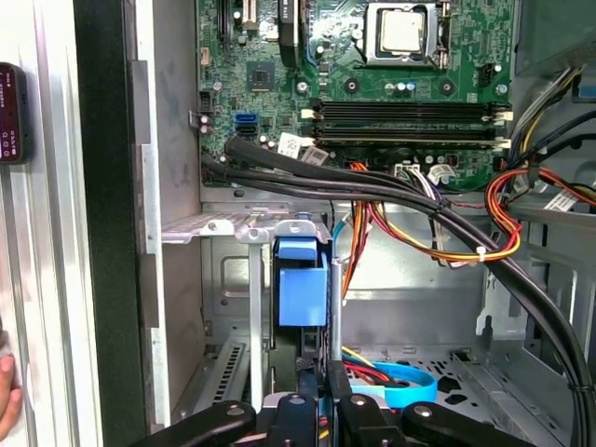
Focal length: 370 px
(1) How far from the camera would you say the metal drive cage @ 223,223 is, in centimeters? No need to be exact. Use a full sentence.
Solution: The metal drive cage @ 223,223 appears at a camera distance of 16 centimeters.
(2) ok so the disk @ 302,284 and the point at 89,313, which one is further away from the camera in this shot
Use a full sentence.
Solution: Comparing the disk @ 302,284 with the point at 89,313, the object at greater depth is the point at 89,313.
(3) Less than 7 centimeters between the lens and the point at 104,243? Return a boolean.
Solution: False
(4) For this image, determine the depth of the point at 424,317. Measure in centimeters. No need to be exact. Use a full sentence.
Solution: From the lens, the point at 424,317 is about 33 centimeters away.
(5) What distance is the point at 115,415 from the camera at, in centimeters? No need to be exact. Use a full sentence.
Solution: The point at 115,415 lies at roughly 15 centimeters from the camera.
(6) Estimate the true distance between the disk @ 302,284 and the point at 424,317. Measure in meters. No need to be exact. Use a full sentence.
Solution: The disk @ 302,284 and the point at 424,317 sit about 0.21 meters from each other.
